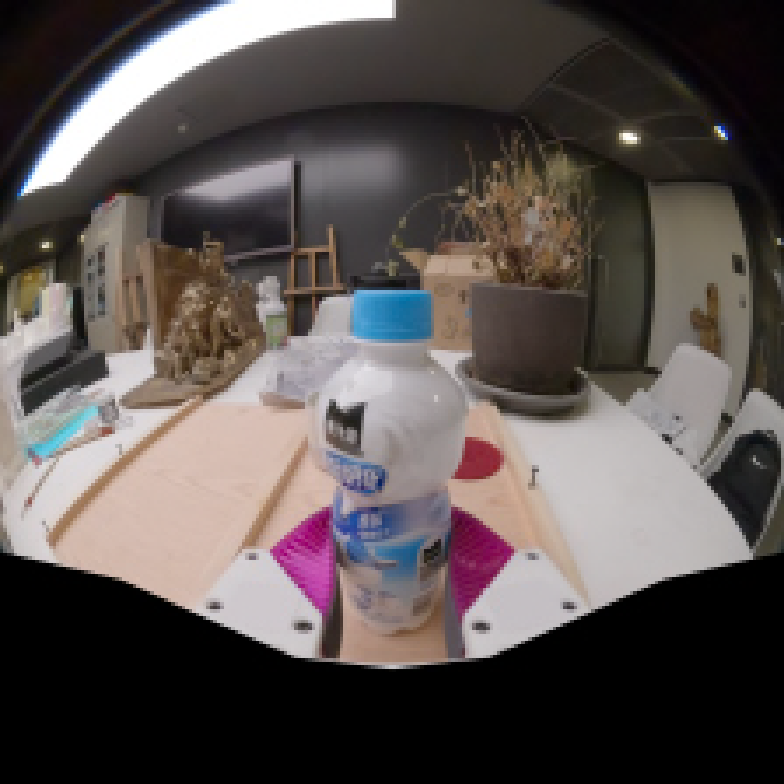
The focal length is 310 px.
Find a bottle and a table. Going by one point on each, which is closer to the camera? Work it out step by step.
Bottle: at (390, 449), depth: about 8.7 cm
Table: at (159, 491), depth: about 27.3 cm
Compare the depths: 8.7 < 27.3
Answer: bottle
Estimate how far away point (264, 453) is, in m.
0.372
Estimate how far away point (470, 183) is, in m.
2.119
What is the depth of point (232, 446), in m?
0.384
